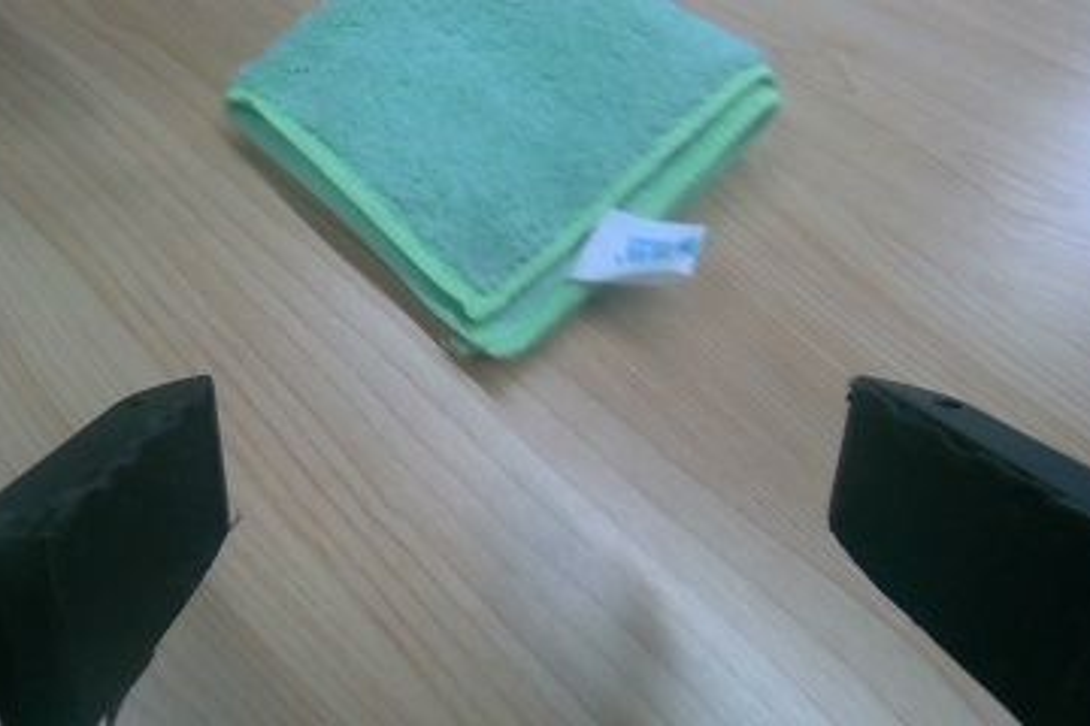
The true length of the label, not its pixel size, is 28 millimetres.
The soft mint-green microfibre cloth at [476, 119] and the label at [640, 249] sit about 62 millimetres from each other.
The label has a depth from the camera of 168 millimetres.
